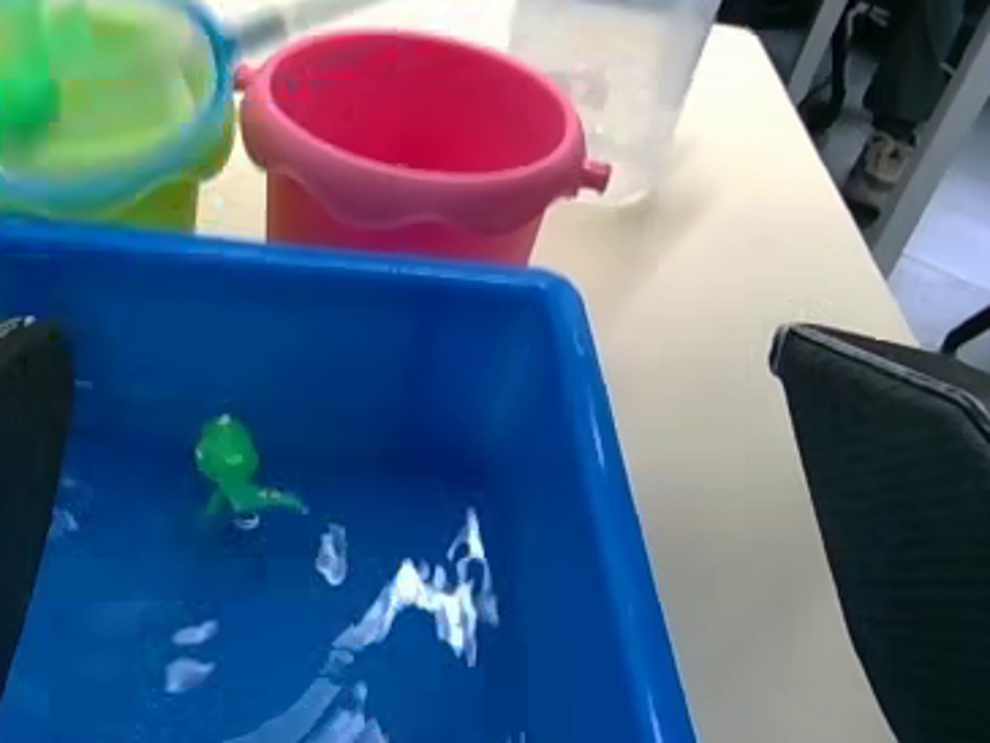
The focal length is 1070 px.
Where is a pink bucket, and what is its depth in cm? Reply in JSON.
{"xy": [346, 99], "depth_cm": 39.4}
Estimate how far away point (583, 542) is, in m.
0.229
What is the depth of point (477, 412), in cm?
30.5
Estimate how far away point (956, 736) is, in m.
0.073
